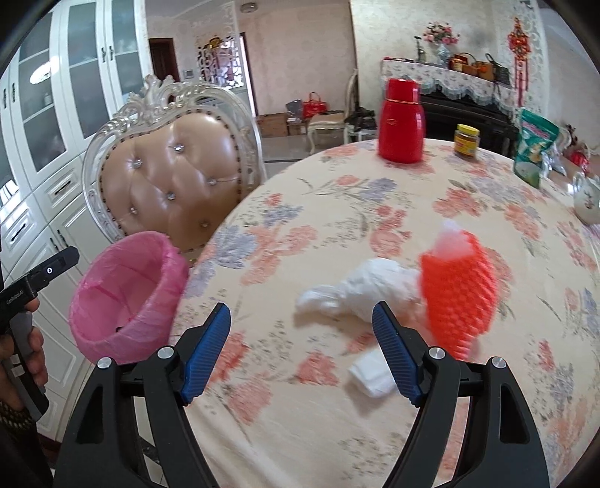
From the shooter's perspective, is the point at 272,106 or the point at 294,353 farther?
the point at 272,106

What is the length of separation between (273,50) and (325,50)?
34.78 inches

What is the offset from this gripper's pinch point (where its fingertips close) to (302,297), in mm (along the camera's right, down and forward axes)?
(0, 17, 116)

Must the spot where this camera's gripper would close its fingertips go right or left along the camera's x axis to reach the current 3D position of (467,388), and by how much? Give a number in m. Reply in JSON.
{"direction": "right", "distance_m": 0.058}

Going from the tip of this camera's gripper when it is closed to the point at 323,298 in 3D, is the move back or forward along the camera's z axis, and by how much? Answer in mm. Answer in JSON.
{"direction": "forward", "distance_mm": 114}

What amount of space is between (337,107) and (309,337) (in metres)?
3.978

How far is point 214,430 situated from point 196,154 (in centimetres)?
57.3

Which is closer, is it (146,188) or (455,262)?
(455,262)

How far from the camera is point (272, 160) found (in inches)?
114.92

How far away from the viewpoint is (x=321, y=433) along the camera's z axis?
0.156 meters

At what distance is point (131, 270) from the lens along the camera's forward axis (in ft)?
1.270

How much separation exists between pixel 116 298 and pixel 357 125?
2.388m

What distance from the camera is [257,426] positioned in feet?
0.542

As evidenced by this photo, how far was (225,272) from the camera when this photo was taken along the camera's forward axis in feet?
1.056

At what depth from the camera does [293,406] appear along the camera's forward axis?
0.180 meters

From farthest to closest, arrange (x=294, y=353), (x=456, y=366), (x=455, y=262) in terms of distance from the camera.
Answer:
(x=294, y=353) > (x=455, y=262) > (x=456, y=366)

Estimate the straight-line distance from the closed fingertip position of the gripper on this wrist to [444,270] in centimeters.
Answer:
11.6

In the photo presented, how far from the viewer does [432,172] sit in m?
0.509

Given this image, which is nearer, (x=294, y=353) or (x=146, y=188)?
(x=294, y=353)

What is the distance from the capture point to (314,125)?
250.7cm

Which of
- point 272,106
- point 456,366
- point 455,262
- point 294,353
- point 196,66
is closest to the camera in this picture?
point 456,366

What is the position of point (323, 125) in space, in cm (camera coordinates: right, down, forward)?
(26.4, -145.6, 248.3)

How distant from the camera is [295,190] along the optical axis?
1.587 ft

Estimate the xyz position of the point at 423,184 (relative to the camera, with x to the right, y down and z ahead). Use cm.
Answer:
(28.1, -14.5, 46.2)

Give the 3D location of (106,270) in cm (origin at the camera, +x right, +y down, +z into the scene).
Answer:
(-38.7, 4.5, 33.7)

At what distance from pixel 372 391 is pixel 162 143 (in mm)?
644

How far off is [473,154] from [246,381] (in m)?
0.845
